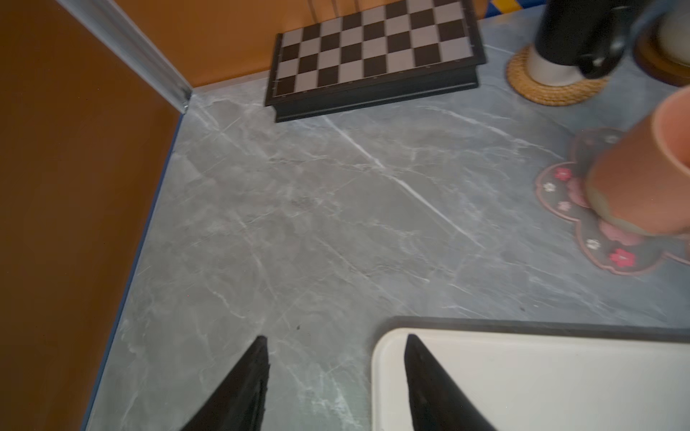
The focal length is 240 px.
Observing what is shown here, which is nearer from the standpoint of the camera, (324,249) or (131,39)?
(324,249)

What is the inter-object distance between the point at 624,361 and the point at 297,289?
31.2 cm

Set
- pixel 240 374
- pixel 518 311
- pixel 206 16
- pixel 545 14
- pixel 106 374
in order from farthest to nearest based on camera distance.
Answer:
pixel 206 16 → pixel 106 374 → pixel 545 14 → pixel 518 311 → pixel 240 374

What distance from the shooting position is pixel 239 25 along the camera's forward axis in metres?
0.431

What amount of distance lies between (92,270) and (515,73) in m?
0.684

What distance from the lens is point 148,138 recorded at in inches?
19.14

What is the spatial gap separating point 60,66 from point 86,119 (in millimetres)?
72

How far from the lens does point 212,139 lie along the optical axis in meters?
0.445

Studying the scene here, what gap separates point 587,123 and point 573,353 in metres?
0.239

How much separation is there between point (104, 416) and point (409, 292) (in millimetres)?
420

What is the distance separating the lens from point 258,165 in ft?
1.295

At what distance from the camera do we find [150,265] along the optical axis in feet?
1.250

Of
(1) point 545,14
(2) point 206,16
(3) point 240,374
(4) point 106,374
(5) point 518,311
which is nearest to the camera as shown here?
(3) point 240,374

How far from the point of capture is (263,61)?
1.601 ft

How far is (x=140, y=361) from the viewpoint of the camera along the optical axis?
32.8 cm

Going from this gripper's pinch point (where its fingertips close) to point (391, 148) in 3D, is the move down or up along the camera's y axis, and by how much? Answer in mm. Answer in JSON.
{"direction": "up", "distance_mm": 134}

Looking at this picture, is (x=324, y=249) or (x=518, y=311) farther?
(x=324, y=249)

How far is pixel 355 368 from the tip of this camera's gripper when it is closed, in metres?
0.197

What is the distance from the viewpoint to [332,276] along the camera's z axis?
300mm

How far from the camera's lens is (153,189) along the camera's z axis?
1.595 ft

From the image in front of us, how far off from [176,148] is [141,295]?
0.827 feet

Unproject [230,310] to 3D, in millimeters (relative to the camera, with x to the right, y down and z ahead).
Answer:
(-139, 122, 320)

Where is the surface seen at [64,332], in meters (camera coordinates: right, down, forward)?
(-0.392, 0.163, 0.348)

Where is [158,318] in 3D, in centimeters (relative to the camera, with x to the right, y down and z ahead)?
(-25.3, 14.3, 34.4)

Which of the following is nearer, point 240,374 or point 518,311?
point 240,374

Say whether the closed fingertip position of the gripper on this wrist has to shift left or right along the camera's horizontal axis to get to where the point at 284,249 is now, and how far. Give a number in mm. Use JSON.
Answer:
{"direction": "left", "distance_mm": 70}

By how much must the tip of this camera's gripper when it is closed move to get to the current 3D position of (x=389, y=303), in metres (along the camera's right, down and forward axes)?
(0.060, 0.046, 0.178)
